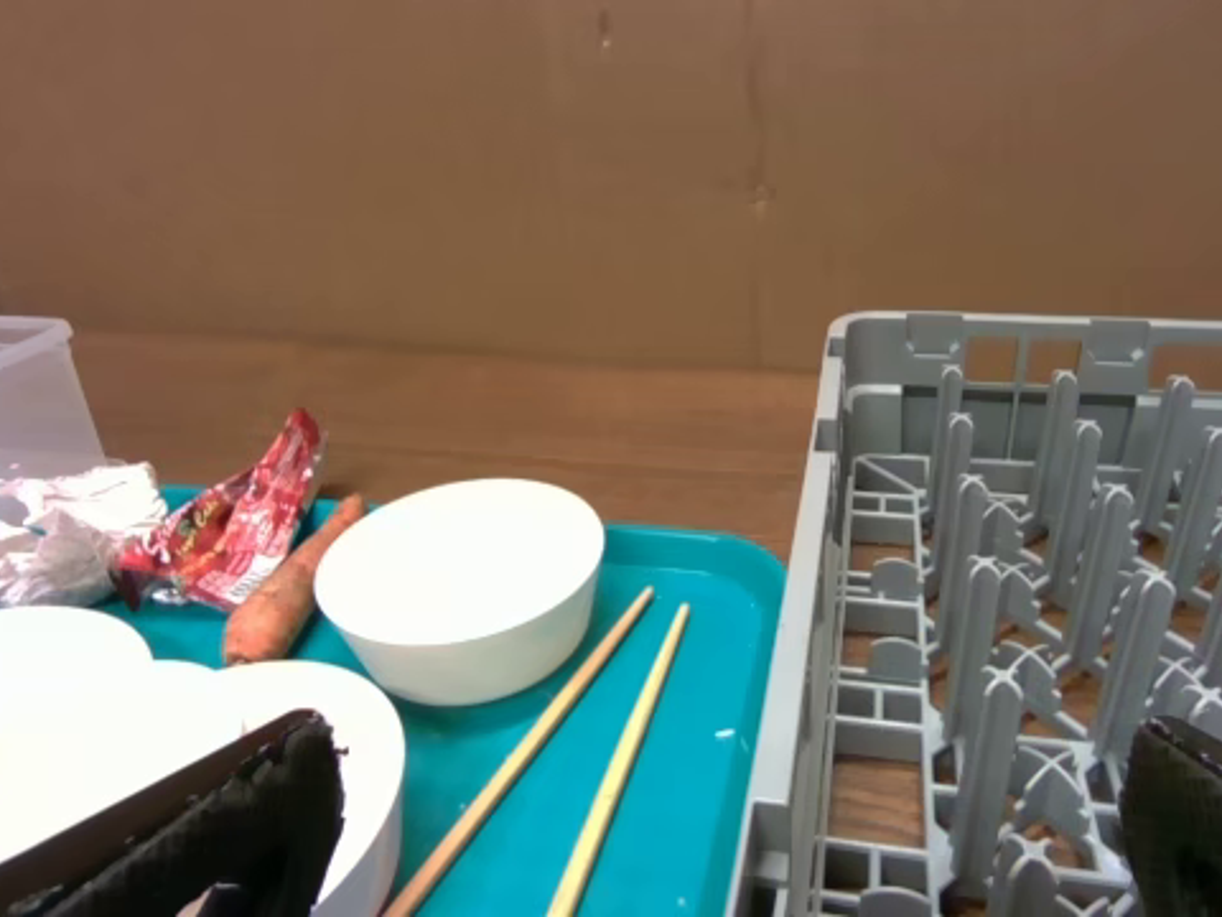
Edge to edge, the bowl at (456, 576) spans 10.9 centimeters.
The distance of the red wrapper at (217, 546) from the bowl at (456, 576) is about 14.1 centimeters.
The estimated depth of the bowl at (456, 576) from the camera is 38.6 centimeters.
